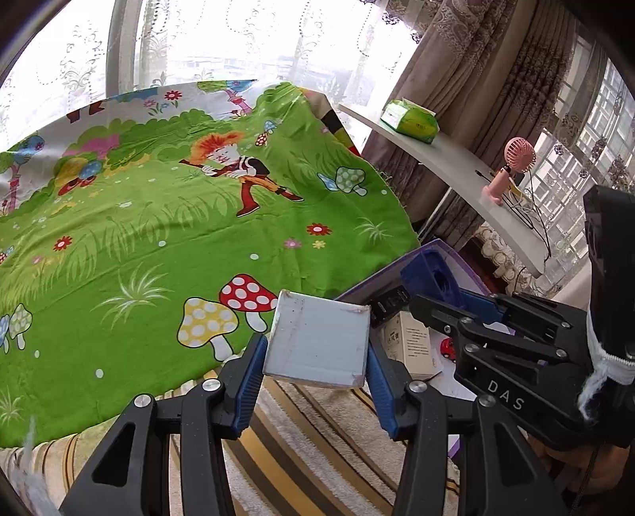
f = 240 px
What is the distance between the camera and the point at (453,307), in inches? Roughly 4.9 in.
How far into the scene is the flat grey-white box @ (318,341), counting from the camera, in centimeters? The camera is 10.3 cm from the flat grey-white box @ (318,341).
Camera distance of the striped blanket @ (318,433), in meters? 0.127 m, roughly.
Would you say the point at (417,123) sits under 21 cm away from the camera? No
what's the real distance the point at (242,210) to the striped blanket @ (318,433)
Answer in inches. 11.8 in or so.
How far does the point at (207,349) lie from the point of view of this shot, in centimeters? The point at (207,349) sits about 21.1 cm away.
